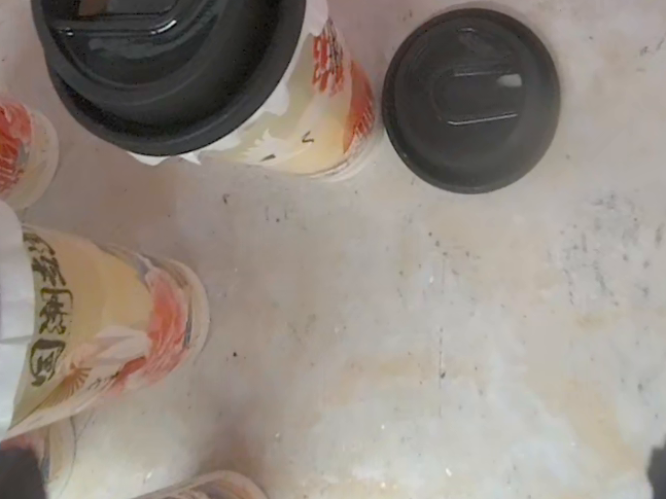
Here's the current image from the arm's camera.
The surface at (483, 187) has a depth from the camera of 0.342 meters.
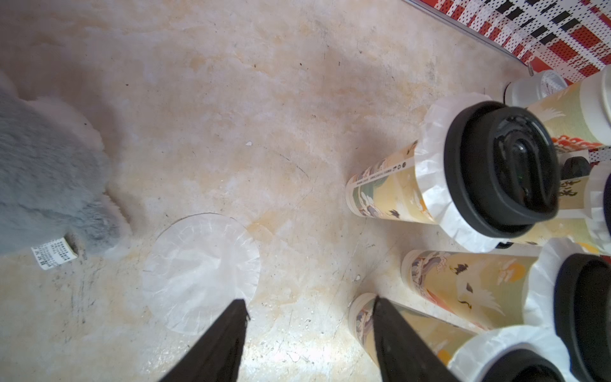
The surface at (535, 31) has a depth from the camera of 0.473 meters.
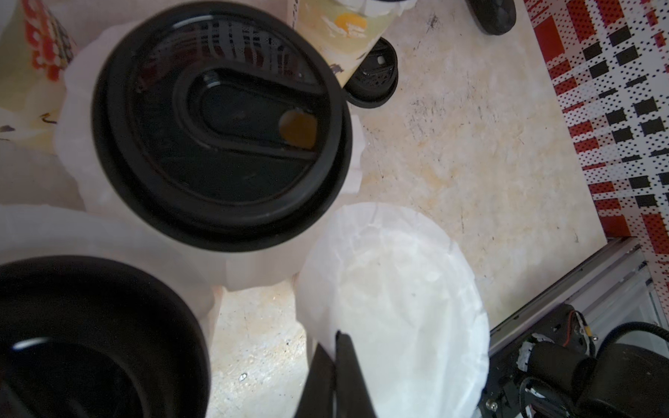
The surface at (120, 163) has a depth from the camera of 0.078 meters.
